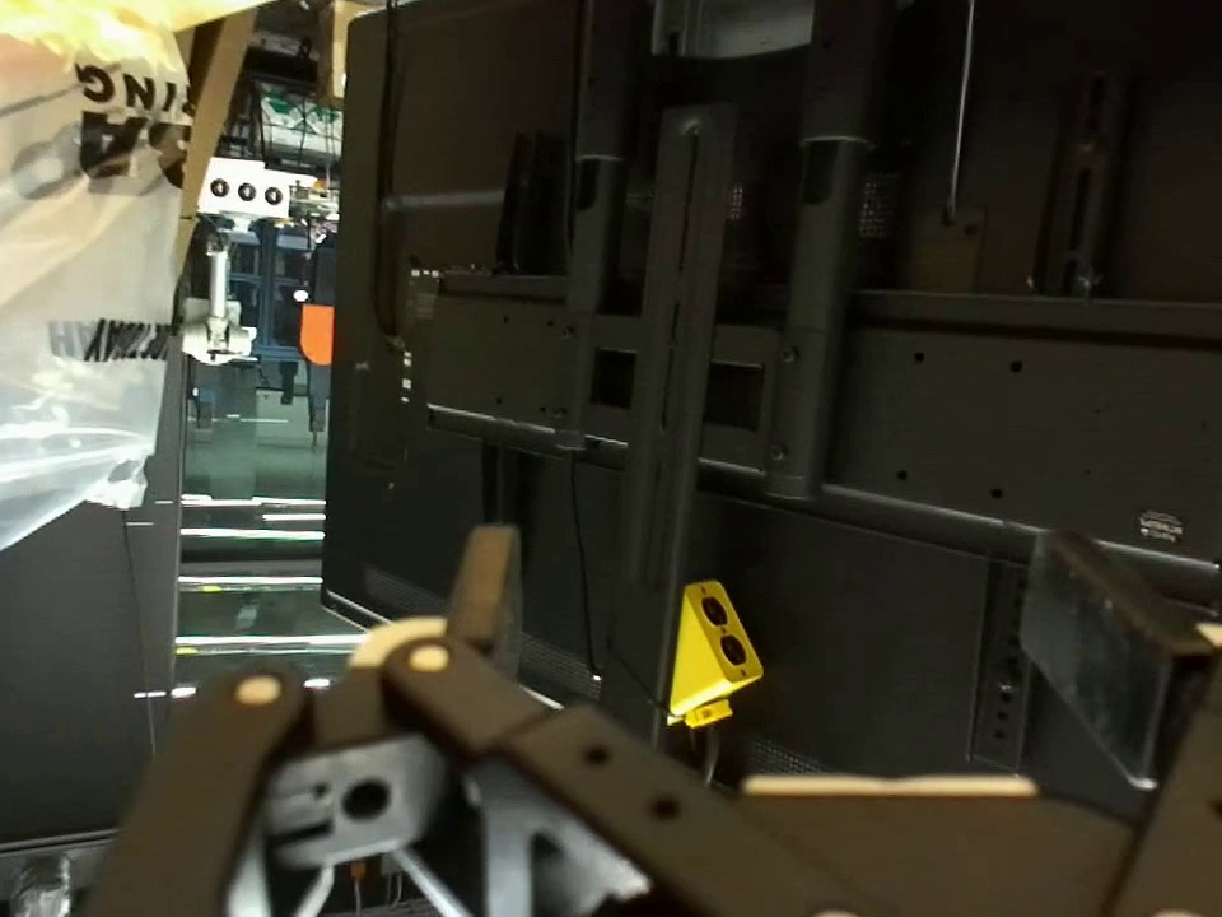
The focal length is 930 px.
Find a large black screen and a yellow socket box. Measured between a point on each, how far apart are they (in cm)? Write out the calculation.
Large black screen: at (932, 611), depth ≈ 71.5 cm
Yellow socket box: at (714, 651), depth ≈ 80.6 cm
Gap in the image plane ≈ 16.3 cm
Depth gap = 80.6 − 71.5 = 9.1 cm
Total distance = √(gap in the image plane² + depth gap²) = √(16.3² + 9.1²) = 18.7 cm
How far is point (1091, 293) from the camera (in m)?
0.630
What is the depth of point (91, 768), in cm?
506.0
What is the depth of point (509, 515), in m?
1.070
